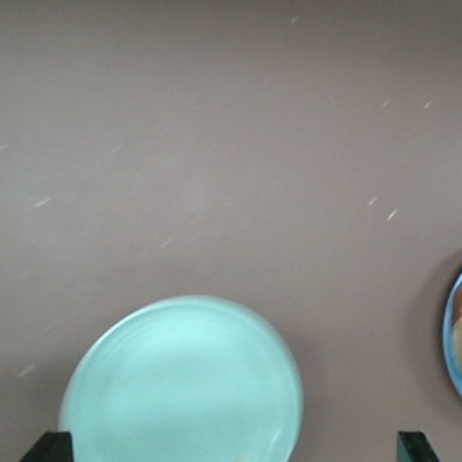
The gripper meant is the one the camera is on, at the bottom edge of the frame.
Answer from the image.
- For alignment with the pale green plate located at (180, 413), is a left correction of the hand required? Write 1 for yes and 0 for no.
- 1
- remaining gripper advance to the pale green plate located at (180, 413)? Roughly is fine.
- 0.31 m more.
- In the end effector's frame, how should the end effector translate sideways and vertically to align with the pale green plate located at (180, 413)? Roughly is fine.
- Move the gripper 0.07 m to the left and 0.12 m down.
